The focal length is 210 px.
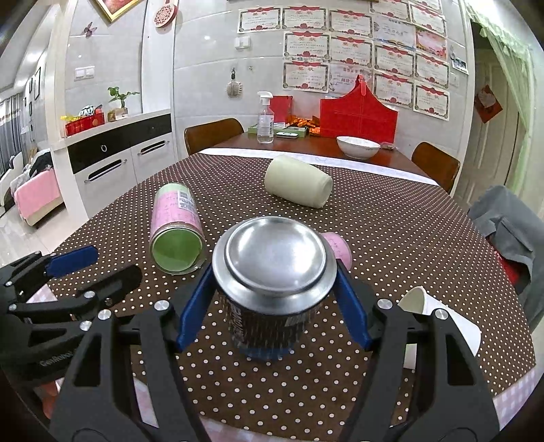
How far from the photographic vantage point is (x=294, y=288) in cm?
8.6

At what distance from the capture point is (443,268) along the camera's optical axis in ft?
0.754

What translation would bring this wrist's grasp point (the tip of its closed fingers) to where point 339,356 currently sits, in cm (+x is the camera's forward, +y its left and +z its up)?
(1.8, -5.8, -9.4)

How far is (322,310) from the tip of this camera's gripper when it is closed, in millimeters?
106

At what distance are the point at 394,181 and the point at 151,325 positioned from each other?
61.4cm

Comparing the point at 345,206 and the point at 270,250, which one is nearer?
the point at 270,250

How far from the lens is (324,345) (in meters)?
0.159

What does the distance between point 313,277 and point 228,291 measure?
39mm

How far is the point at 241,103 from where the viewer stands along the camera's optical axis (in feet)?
4.061

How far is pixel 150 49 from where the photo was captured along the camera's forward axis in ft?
3.550

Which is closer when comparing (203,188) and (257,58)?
(203,188)

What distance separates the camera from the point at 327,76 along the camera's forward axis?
40.72 inches

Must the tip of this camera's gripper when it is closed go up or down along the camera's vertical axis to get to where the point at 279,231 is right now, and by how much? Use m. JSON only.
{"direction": "up", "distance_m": 0.025}

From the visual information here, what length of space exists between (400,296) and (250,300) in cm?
20.9

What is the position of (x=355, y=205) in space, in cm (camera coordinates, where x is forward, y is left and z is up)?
(38.7, -16.0, 0.8)

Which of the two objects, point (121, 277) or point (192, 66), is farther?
point (192, 66)

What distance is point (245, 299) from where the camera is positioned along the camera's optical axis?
0.085 meters

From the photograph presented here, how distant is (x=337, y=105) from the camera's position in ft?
3.090

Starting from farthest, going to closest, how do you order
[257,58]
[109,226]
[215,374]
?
1. [257,58]
2. [109,226]
3. [215,374]

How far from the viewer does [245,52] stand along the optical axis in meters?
1.052

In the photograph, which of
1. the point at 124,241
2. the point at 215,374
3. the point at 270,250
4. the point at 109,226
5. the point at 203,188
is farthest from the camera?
the point at 203,188

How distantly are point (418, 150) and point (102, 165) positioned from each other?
5.807ft

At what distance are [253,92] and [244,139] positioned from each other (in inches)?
20.85

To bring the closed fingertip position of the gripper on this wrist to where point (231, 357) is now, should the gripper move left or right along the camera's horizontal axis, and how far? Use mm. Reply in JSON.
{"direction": "left", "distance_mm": 37}

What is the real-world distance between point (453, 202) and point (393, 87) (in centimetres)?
91.7

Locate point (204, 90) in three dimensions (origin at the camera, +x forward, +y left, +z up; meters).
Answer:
(1.236, 0.477, 0.834)

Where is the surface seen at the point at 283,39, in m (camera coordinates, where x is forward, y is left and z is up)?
(0.967, -0.065, 1.039)
